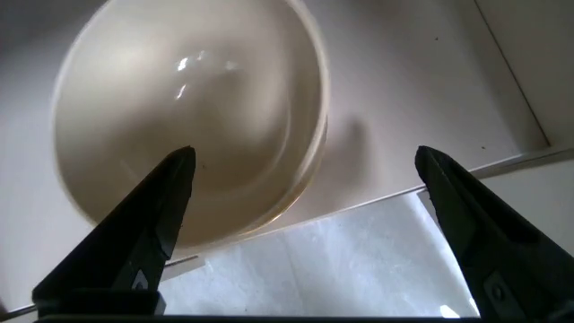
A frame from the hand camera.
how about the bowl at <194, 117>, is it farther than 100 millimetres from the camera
Yep.
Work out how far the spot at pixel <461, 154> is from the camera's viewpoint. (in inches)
The spot at pixel <461, 154> lies at roughly 7.2 inches from the camera.
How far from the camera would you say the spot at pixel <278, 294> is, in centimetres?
From the viewpoint of this photo, the spot at pixel <278, 294> is 58.9 centimetres away.
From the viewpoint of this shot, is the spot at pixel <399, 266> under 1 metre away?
Yep.
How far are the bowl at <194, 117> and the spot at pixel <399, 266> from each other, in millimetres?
Straight-line distance, the bowl at <194, 117> to the spot at pixel <399, 266>: 506 millimetres.
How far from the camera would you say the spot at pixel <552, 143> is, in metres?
The spot at pixel <552, 143> sits 0.165 metres from the camera.
